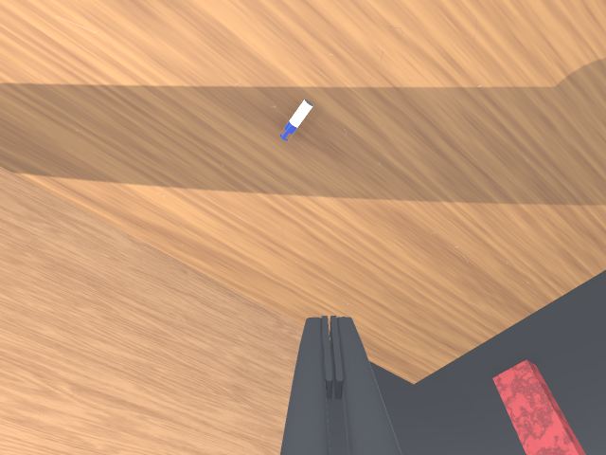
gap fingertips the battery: 275 millimeters
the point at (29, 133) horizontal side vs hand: Left
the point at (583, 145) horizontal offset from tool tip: Right: 290 millimeters
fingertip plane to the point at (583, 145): 284 millimeters
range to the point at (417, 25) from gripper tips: 304 millimeters
